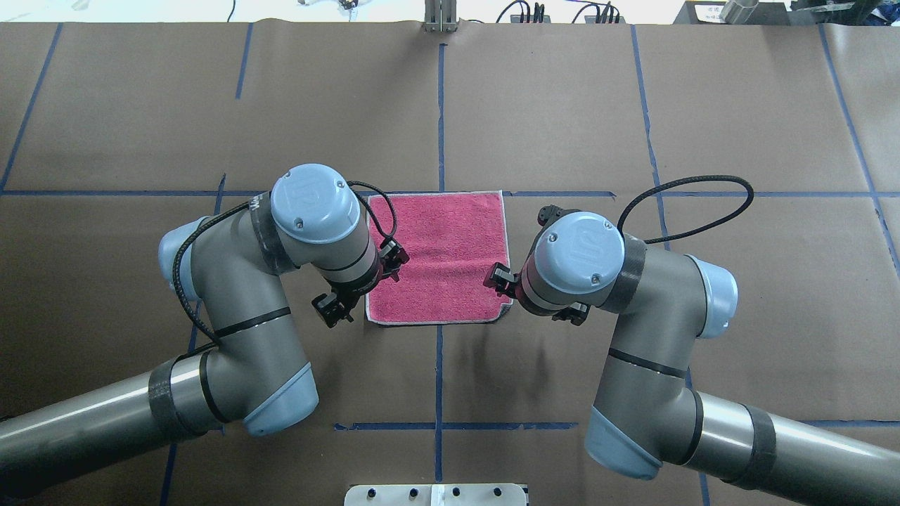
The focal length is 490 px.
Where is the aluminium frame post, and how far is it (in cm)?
(439, 15), 98.9 cm
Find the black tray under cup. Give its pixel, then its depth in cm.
(692, 13), 110.4 cm
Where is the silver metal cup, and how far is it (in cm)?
(735, 12), 107.5 cm
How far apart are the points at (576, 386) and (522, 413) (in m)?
0.097
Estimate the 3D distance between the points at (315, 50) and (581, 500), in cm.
96.2
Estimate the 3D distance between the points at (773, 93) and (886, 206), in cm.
29.2
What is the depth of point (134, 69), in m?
0.985
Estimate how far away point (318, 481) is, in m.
0.729
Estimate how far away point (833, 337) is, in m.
0.814
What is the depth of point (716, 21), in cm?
105.5
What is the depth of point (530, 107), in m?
0.970
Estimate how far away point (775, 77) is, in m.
0.988
